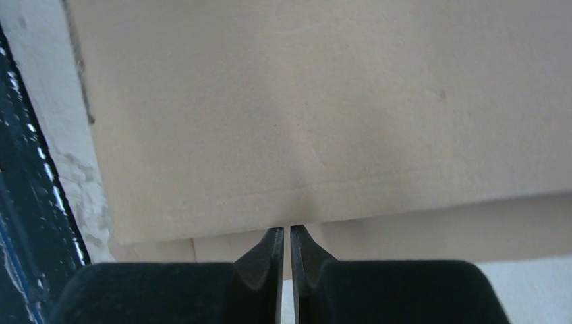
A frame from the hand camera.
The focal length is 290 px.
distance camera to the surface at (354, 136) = 12.0 cm
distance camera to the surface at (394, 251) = 17.9 cm
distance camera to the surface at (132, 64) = 13.0 cm
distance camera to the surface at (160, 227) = 13.7 cm
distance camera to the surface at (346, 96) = 11.9 cm
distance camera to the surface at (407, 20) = 11.2 cm
